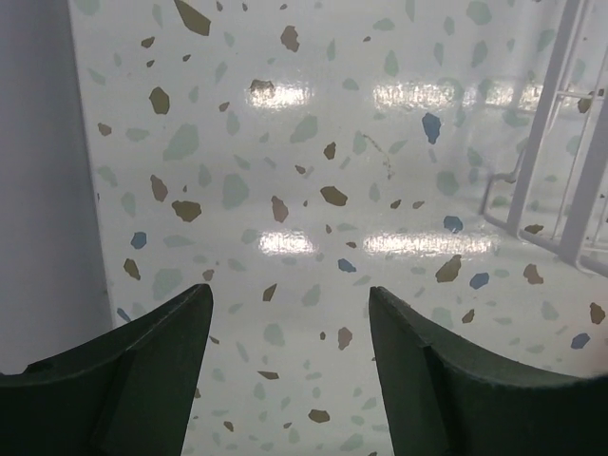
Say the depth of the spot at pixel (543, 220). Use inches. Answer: 10.8 inches
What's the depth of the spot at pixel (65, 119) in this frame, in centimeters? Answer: 27.7 centimeters
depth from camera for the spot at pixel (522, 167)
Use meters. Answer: 0.267 meters
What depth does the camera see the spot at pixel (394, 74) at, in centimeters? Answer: 25.6 centimeters
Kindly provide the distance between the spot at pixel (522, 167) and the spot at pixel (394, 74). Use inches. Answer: 4.5 inches
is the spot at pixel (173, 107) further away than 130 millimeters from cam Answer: Yes
